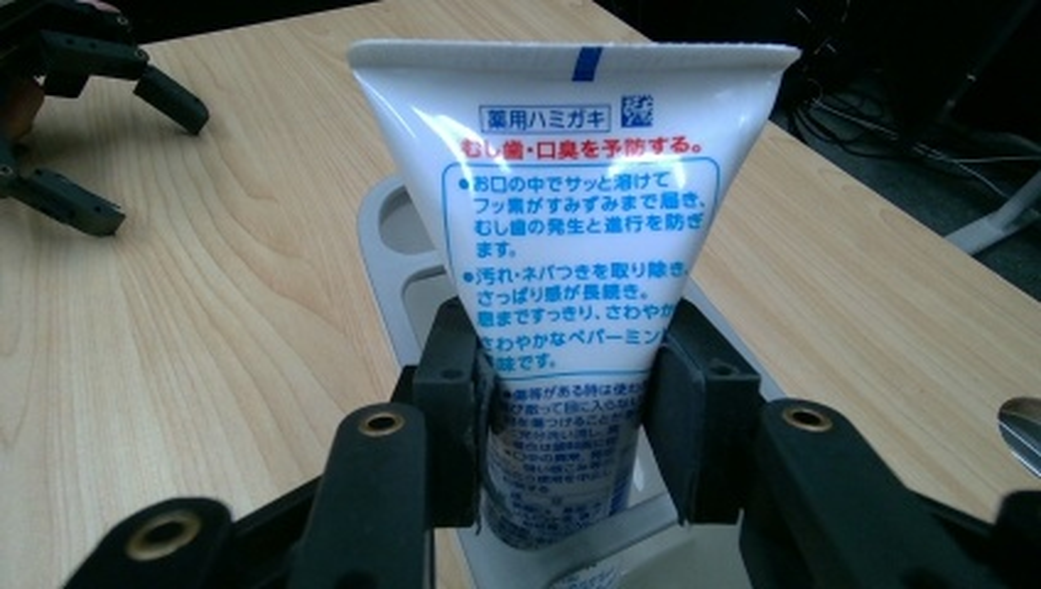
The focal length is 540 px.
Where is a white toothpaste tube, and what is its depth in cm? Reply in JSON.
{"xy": [568, 146], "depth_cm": 7.5}
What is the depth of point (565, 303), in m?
0.079
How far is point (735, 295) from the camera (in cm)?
29.0
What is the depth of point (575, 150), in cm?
7.5
